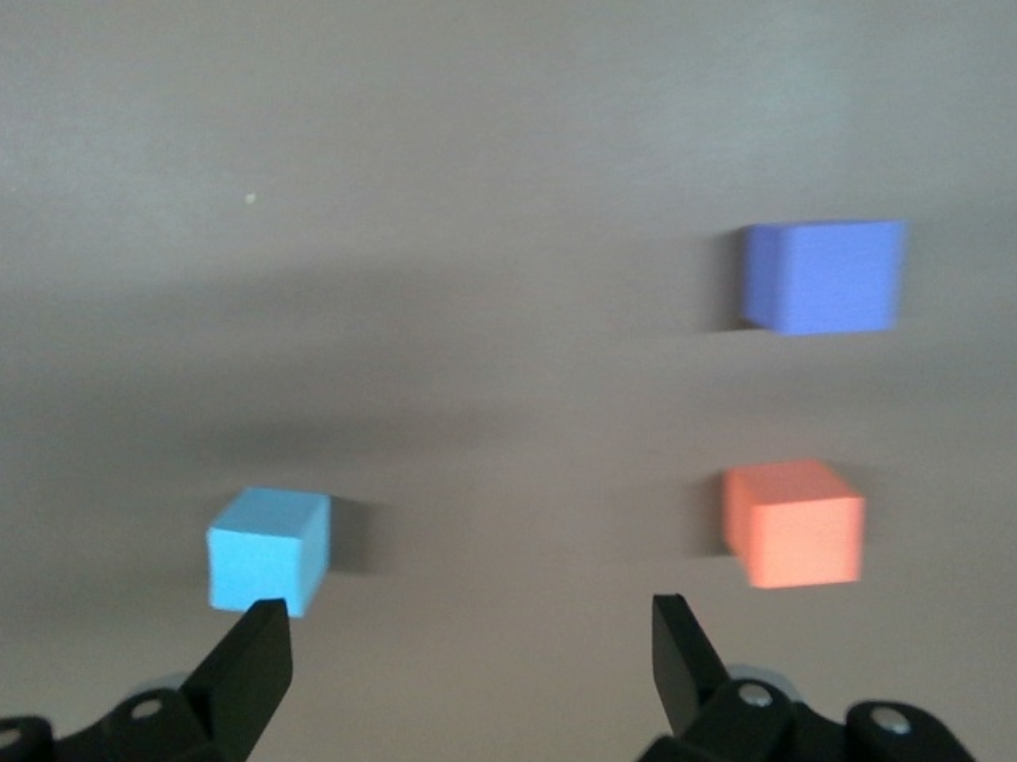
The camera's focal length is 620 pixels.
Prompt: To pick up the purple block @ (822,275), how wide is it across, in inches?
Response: Approximately 2.4 inches.

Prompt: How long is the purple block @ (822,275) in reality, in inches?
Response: It measures roughly 3.5 inches.

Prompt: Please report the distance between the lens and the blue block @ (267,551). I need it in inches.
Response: 15.3 inches or so.

